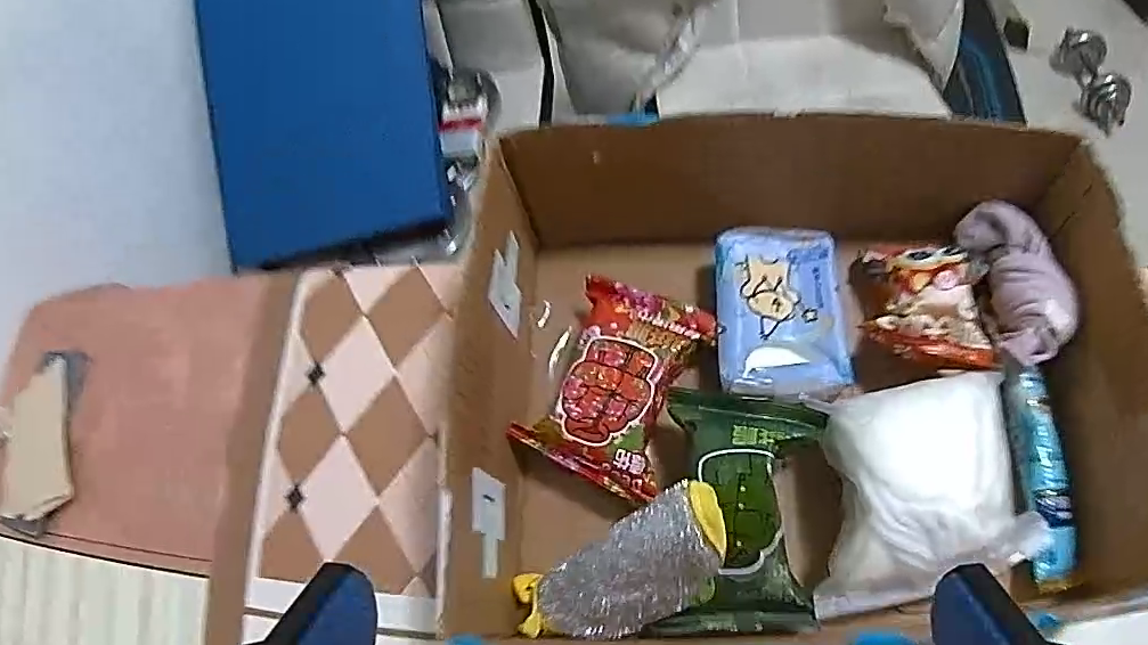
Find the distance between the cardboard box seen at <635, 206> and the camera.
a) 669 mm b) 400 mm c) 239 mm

b)

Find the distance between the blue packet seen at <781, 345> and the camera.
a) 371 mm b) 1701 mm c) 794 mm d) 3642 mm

a)

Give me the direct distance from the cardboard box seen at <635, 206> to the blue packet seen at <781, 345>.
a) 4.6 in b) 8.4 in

a)

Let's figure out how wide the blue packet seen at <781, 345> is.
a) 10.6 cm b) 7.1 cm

b)

